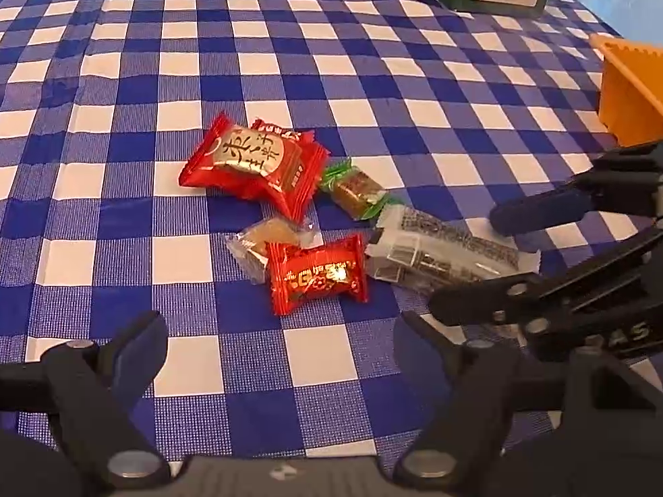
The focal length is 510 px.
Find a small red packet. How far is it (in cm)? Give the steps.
Location: (330, 268)
Endpoints: (270, 279), (364, 270)
Size in the image = sqrt((364 - 270)^2 + (279 - 270)^2) = 94 px
Actual size: about 4.3 cm
Distance = focal length * actual size / size in the image = 510 * 4.3 / 94 = 23.3 cm
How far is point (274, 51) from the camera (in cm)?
36.6
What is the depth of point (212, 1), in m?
0.428
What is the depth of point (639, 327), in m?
0.122
